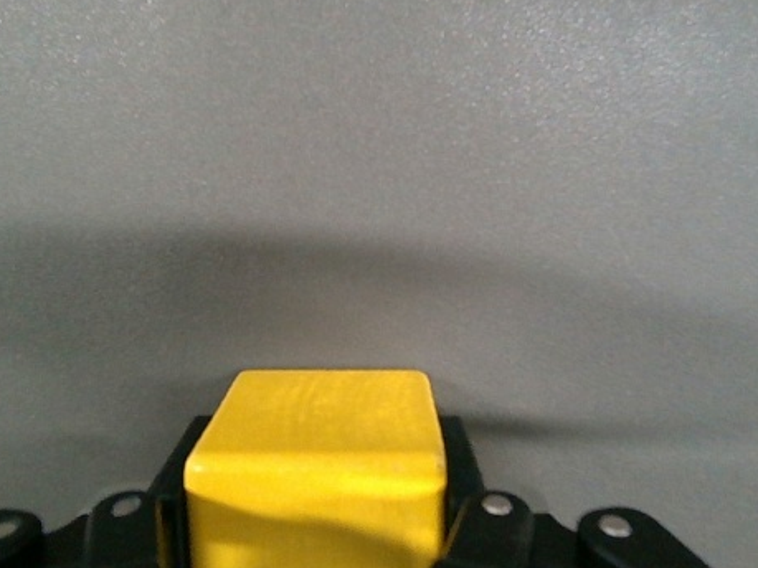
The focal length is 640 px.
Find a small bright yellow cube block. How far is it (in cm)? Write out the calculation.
Pixel: (316, 469)
Opposite edges: (189, 497), (441, 497)
Size in the image = 441 - 189 = 252 px
Actual size ≈ 4.8 cm
Distance from the camera = focal length × actual size / size in the image = 640 × 4.8 / 252 = 12.2 cm
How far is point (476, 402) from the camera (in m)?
0.168
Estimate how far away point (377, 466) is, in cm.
12.0
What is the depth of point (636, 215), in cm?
16.2
